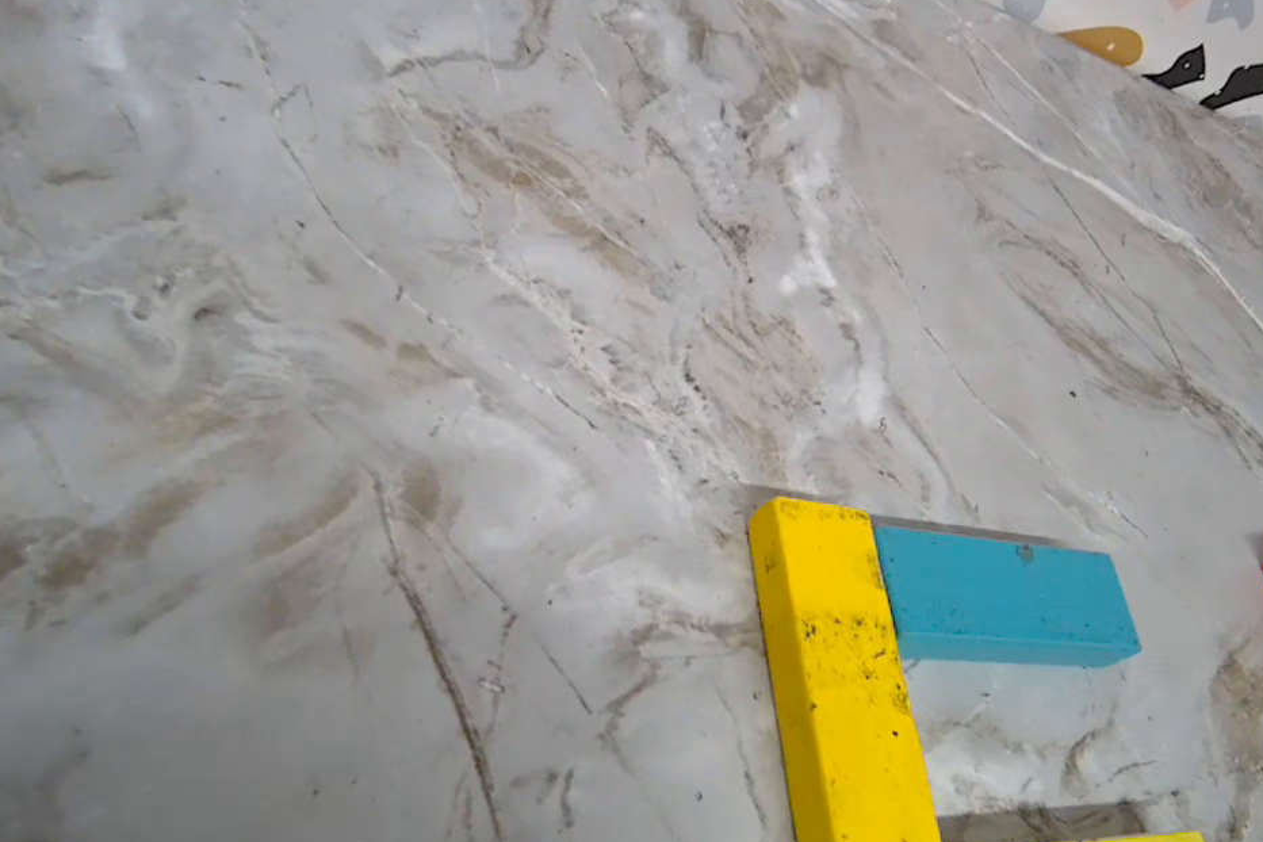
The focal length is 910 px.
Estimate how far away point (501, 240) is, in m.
0.241
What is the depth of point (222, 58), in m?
0.227
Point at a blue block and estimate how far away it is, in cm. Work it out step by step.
Pixel: (988, 600)
Edge pixels: (1004, 661), (1010, 540)
Span in pixels = √((1010 - 1004)² + (661 - 540)²) = 121 px
Real span ≈ 3.3 cm
Distance from the camera = focal length · real span / span in pixels = 910 · 3.3 / 121 = 24.8 cm
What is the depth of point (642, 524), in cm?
22.3
